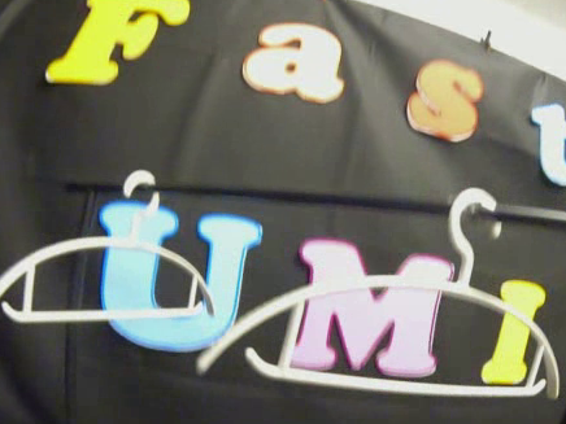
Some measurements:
<question>Is point (x=558, y=17) further back in the scene than point (x=381, y=171)?
A. No B. Yes</question>
<answer>B. Yes</answer>
<question>Give the depth of point (x=466, y=414) relative to the camera.
A. 73.1 centimetres B. 16.5 centimetres C. 153.8 centimetres D. 34.8 centimetres</question>
<answer>A. 73.1 centimetres</answer>
<question>Give an estimate of the distance between point (x=243, y=237) and point (x=330, y=186).
A. 59.1 centimetres B. 18.8 centimetres C. 33.3 centimetres D. 10.6 centimetres</question>
<answer>B. 18.8 centimetres</answer>
<question>Taking depth into account, what's the distance between point (x=558, y=17) and point (x=466, y=414)?
A. 32.4 centimetres B. 141.9 centimetres C. 67.8 centimetres D. 15.5 centimetres</question>
<answer>B. 141.9 centimetres</answer>
<question>Compute the norm of the vector from point (x=381, y=171) to point (x=192, y=358).
A. 35.2 centimetres B. 78.4 centimetres C. 52.5 centimetres</question>
<answer>C. 52.5 centimetres</answer>
<question>quick q: point (x=340, y=39) under 40 centimetres from the cam?
A. No B. Yes</question>
<answer>A. No</answer>
